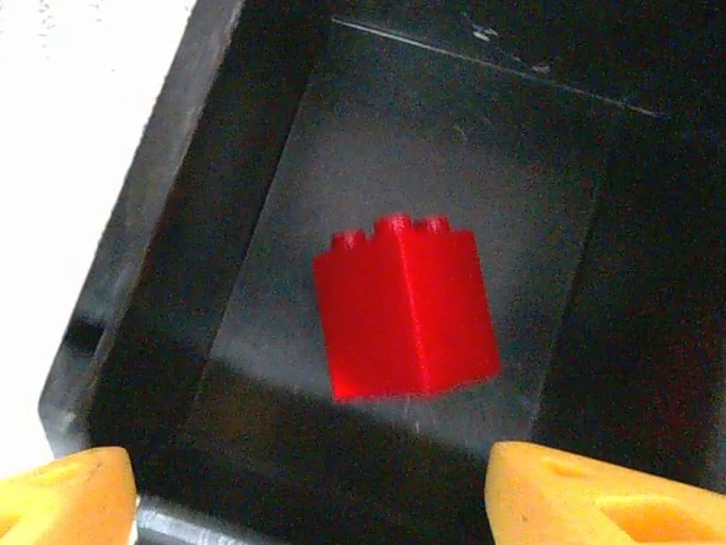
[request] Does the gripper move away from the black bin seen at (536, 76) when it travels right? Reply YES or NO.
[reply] NO
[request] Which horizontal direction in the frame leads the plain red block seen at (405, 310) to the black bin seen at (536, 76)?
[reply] right
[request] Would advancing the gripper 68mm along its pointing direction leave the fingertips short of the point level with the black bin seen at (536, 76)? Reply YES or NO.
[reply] YES
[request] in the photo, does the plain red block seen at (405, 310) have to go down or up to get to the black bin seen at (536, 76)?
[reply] up
